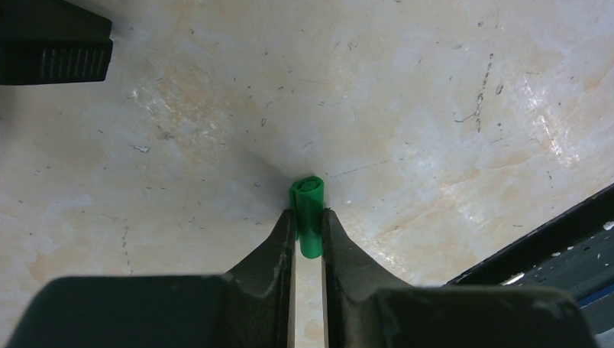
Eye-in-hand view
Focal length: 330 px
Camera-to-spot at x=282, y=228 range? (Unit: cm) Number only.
12.6
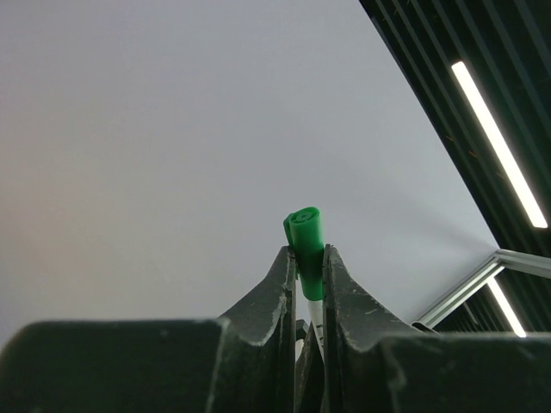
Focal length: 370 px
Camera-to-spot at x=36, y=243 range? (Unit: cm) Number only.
71.7
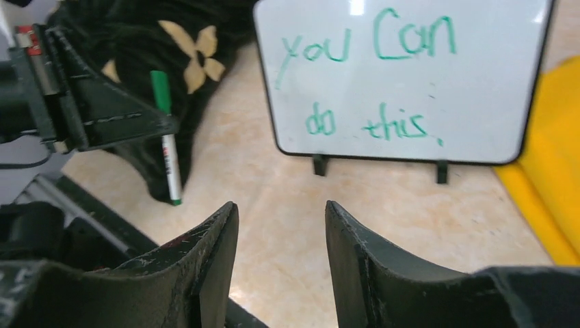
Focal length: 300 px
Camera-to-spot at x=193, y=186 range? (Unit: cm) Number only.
49.7
